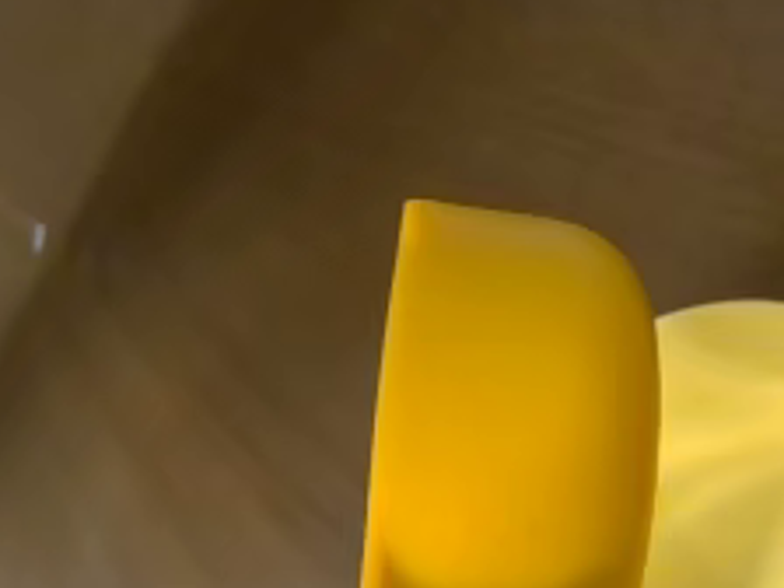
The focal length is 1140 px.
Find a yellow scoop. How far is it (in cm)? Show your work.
Pixel: (512, 470)
Edges: (369, 538), (641, 561)
Size in the image = √((641 - 369)² + (561 - 538)²) = 273 px
Actual size ≈ 2.9 cm
Depth = focal length × actual size / size in the image = 1140 × 2.9 / 273 = 12.1 cm
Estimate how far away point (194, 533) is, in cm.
53.9
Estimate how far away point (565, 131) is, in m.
0.429
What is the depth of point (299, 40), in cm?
68.3
